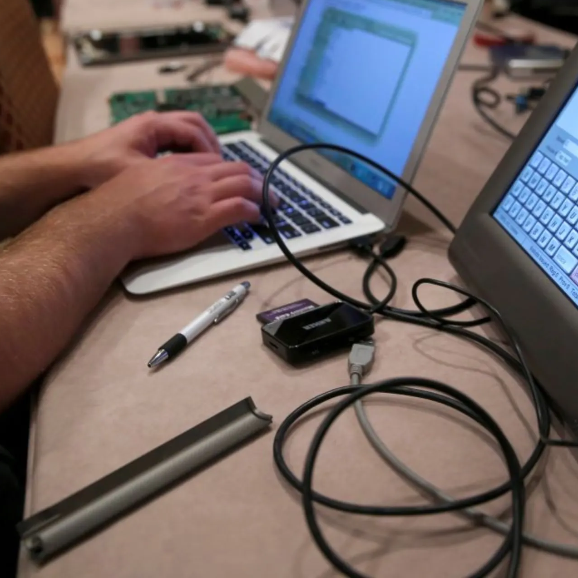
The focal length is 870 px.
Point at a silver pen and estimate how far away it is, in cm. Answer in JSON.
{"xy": [200, 324], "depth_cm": 67.6}
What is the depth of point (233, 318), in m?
0.694
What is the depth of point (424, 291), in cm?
72.8
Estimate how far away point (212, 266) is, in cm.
74.1
